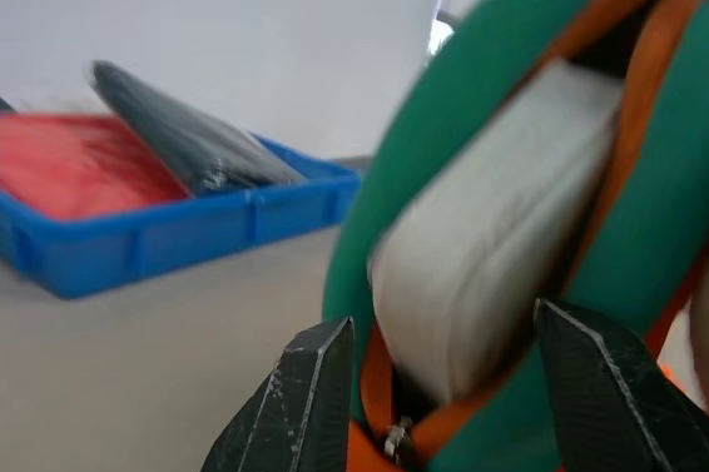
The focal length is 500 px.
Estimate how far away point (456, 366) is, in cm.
10.0
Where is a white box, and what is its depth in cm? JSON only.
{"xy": [502, 224], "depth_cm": 9.2}
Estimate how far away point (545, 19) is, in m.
0.094
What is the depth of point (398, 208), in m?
0.102
